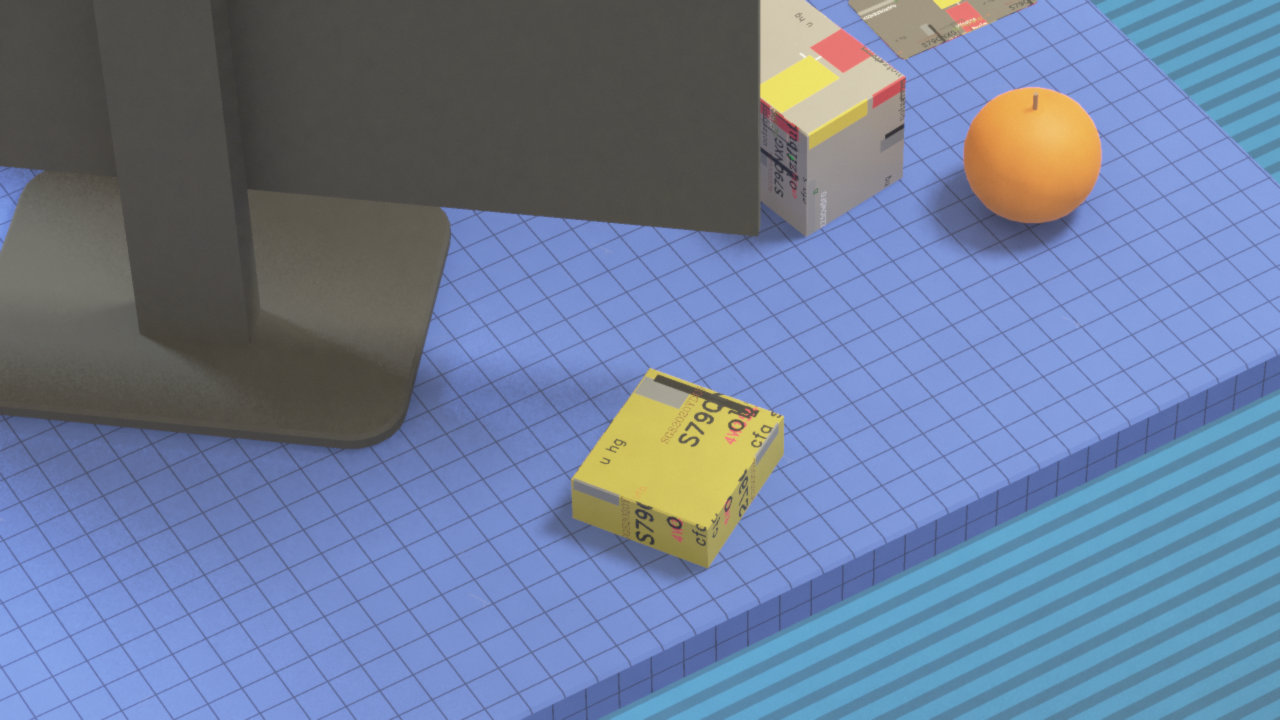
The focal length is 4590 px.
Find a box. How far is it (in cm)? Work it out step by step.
Pixel: (678, 467)
Endpoints: (600, 438), (755, 495)
Apparent size = sqrt((755 - 600)^2 + (495 - 438)^2) = 165 px
True size: about 7.8 cm
Depth = focal length * true size / apparent size = 4590 * 7.8 / 165 = 217.0 cm
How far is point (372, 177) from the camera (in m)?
2.175
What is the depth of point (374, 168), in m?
2.171
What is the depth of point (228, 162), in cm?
214.5
